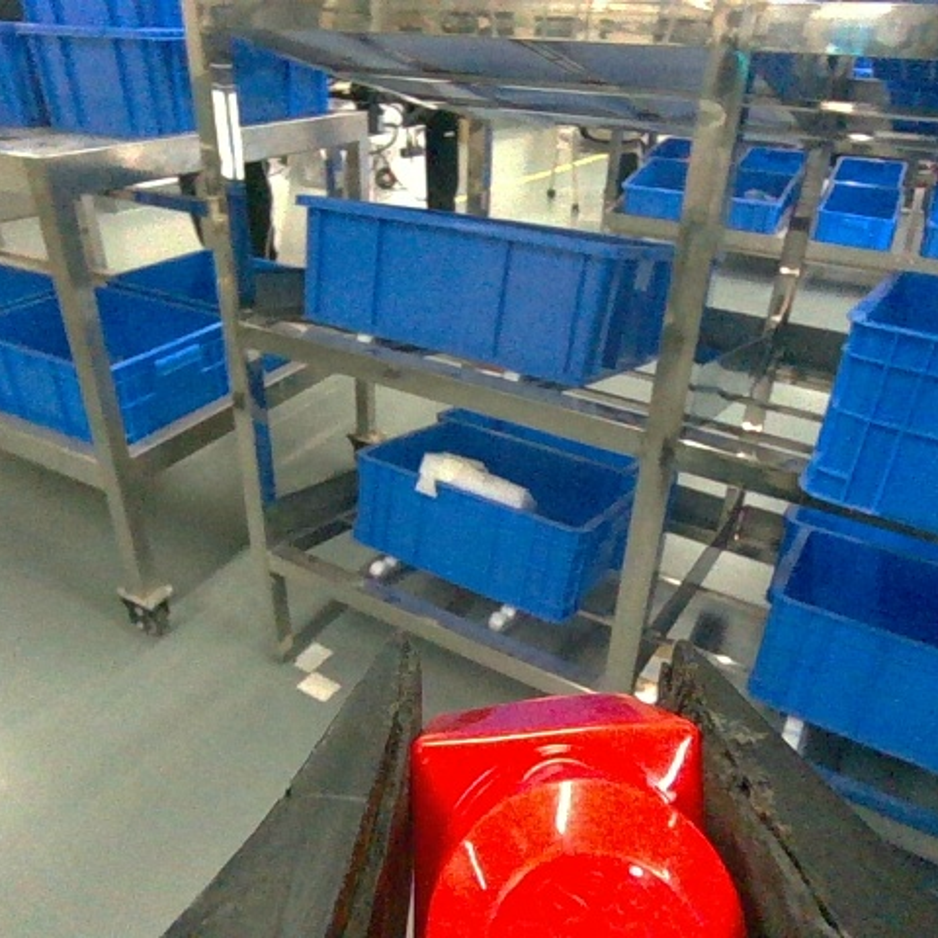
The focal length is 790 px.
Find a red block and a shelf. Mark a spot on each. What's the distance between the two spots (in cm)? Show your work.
Red block: pixel (567, 821), depth ≈ 6.9 cm
Shelf: pixel (673, 391), depth ≈ 83.6 cm
Difference across the image ≈ 25.4 cm
Depth difference = 83.6 - 6.9 = 76.7 cm
Straight-line distance = sqrt(difference across the image^2 + depth difference^2) = sqrt(25.4^2 + 76.7^2) = 80.8 cm
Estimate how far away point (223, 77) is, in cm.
98.7
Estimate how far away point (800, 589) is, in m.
1.250
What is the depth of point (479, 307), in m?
0.989
